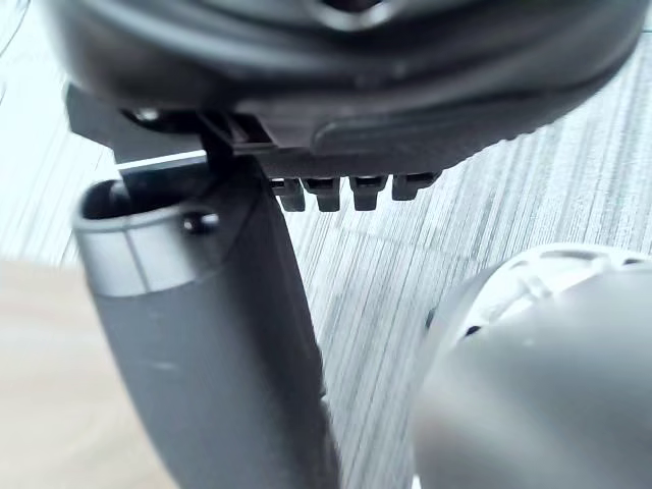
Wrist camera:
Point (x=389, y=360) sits 59.2cm from the camera.
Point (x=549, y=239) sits 53.7cm from the camera.
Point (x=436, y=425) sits 16.5cm from the camera.
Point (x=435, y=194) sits 62.8cm from the camera.
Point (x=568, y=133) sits 56.0cm from the camera.
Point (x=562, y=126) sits 56.6cm from the camera.
